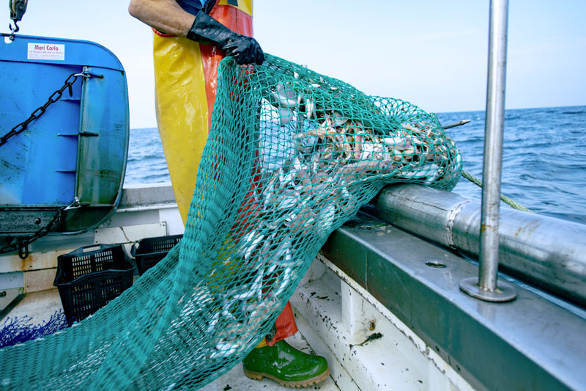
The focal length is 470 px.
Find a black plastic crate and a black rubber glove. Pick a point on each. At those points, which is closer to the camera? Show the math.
Black plastic crate: at (91, 279), depth ≈ 206.9 cm
Black rubber glove: at (225, 39), depth ≈ 150.7 cm
Depths: 150.7 < 206.9
Answer: black rubber glove
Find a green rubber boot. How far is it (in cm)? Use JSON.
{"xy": [286, 365], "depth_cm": 149.7}
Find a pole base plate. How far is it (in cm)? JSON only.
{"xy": [486, 293], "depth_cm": 92.7}
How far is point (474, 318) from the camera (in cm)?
87.5
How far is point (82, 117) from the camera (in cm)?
237.7
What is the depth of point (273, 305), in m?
1.26
